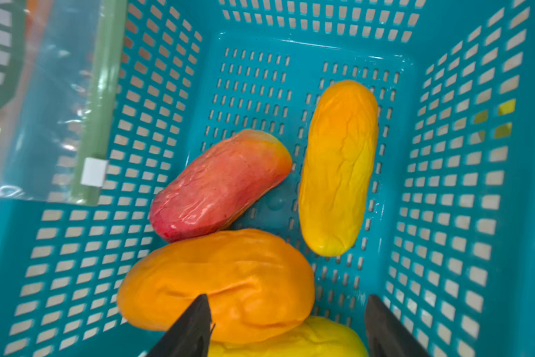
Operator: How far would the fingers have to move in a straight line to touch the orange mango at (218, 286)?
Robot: approximately 6.2 centimetres
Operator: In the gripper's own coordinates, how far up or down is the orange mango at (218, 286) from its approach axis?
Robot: 2.7 centimetres down
